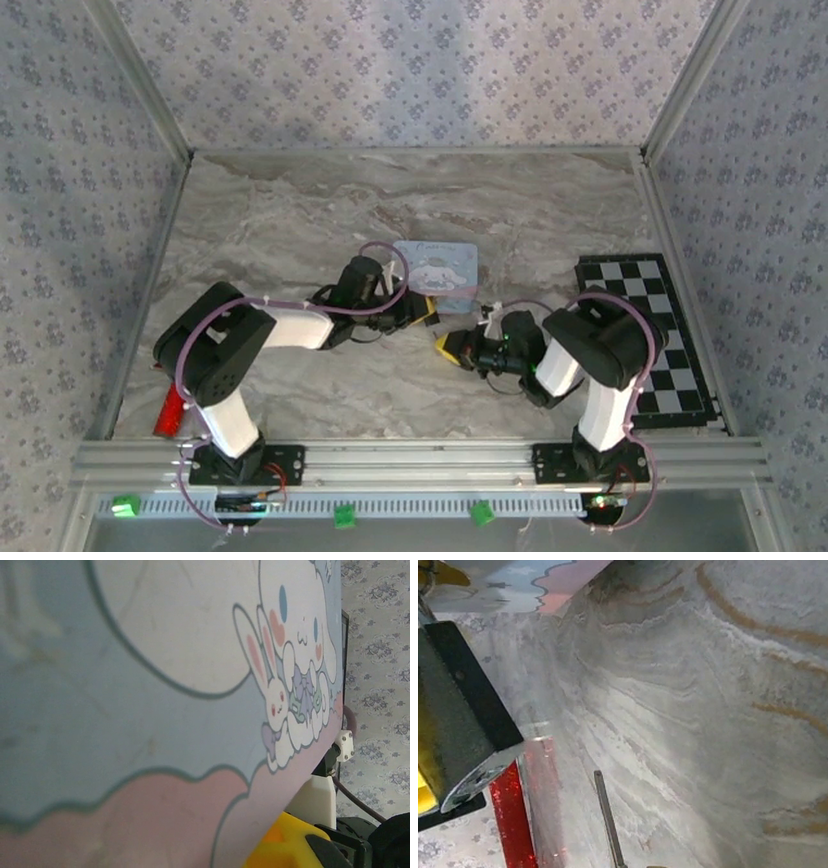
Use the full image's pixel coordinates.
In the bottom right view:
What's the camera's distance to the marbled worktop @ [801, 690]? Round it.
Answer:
From the lens, the marbled worktop @ [801, 690] is about 6 cm away.
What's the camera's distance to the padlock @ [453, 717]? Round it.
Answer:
From the lens, the padlock @ [453, 717] is about 9 cm away.
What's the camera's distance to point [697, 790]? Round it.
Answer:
From the lens, point [697, 790] is about 10 cm away.
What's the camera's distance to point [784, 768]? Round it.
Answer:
From the lens, point [784, 768] is about 7 cm away.
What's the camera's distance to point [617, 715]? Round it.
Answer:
From the lens, point [617, 715] is about 15 cm away.
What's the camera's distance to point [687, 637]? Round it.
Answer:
From the lens, point [687, 637] is about 9 cm away.
